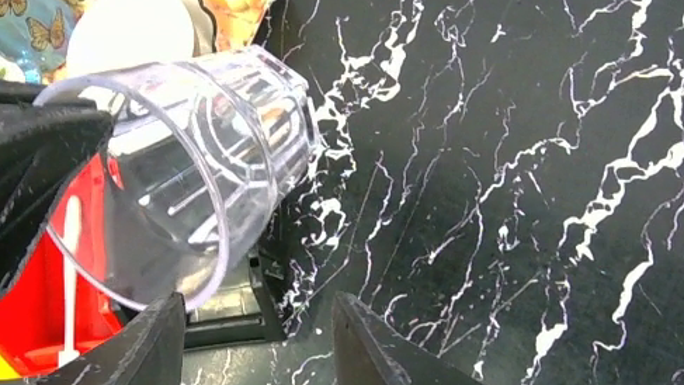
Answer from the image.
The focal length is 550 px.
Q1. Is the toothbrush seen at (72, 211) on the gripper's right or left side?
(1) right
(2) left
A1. 2

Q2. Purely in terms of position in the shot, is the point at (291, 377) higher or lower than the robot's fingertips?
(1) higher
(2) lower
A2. 2

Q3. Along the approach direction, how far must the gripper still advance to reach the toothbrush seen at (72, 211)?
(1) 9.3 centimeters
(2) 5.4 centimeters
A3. 2

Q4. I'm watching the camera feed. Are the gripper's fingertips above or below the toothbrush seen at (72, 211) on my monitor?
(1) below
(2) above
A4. 1

